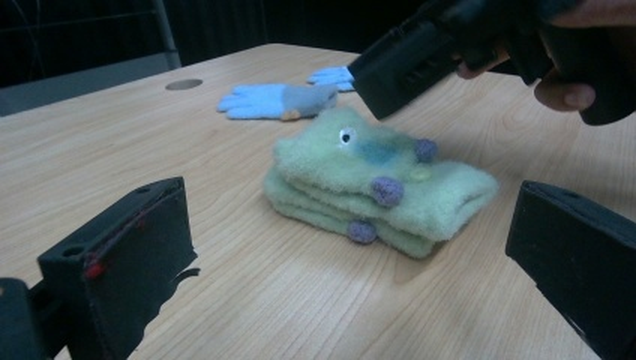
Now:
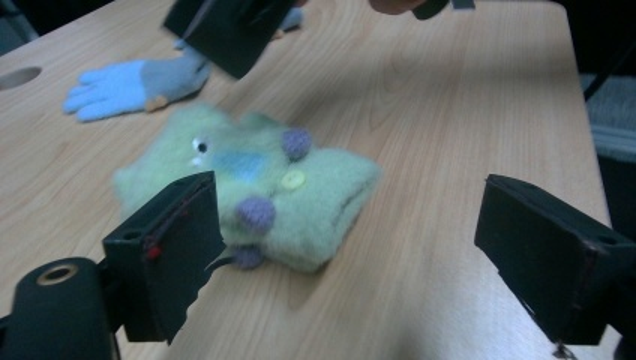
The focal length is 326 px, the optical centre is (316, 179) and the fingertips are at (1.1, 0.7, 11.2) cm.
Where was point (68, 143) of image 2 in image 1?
[217, 130]
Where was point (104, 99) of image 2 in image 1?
[250, 106]
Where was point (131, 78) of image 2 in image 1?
[273, 95]
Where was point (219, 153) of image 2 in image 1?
[362, 142]
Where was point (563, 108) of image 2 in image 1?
out of view
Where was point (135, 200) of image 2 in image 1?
[293, 159]
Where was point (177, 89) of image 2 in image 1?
[311, 107]
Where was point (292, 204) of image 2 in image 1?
[419, 191]
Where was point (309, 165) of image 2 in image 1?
[434, 168]
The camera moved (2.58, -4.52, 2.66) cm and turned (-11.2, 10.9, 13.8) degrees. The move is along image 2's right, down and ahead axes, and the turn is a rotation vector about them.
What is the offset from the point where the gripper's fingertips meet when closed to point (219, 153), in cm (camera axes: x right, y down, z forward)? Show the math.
In image 1: (362, 142)
Lens distortion: small
Without the rotation = (362, 142) rotated by (11.2, -10.9, -13.8) degrees = (282, 73)
Parallax in y = 73 − 153 = -80 px
Pixels from centre = 73 − 179 = -106 px
Depth = (focal length × move down − pixels from centre × move ahead) ÷ parallax = (326 × (-4.52) − (-106) × 2.66) ÷ (-80) = (-1473.52 − (-281.96)) ÷ (-80) = -1191.56 ÷ (-80) = 14.9 cm
Right of the camera = (x − centre x) × depth ÷ focal length = (219 − 316) × 14.9 ÷ 326 = -4.4 cm
Down from the camera = (y − centre y) × depth ÷ focal length = (153 − 179) × 14.9 ÷ 326 = -1.2 cm
Offset = (right, down, depth) − fingertips = (-4.4, -1.2, 14.9) − (1.1, 0.7, 11.2) = (-5.5, -1.9, 3.7) cm
Between the fingers? no
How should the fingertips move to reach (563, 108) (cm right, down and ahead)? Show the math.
In image 1: out of view, so can't triangulate
Estimated depth ≈ 21.5 cm
Right of the camera ≈ 16.5 cm
Down from the camera ≈ -4.7 cm
Offset = (right, down, depth) − fingertips = (16.5, -4.7, 21.5) − (1.1, 0.7, 11.2) = (15.4, -5.4, 10.3) cm
Between the fingers? no
